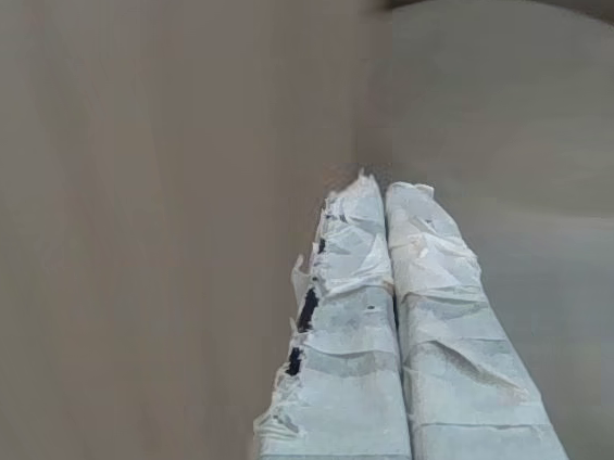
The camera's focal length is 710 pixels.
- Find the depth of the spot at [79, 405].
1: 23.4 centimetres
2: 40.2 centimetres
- 2
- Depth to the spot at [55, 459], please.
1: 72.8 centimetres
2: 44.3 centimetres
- 2
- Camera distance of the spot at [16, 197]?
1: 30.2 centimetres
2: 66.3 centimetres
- 1
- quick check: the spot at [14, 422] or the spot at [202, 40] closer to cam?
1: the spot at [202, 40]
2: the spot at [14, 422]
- 1
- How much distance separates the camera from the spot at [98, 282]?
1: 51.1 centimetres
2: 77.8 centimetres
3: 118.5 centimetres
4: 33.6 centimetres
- 4
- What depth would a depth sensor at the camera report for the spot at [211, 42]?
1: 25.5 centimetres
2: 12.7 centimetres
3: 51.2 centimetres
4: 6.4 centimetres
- 1
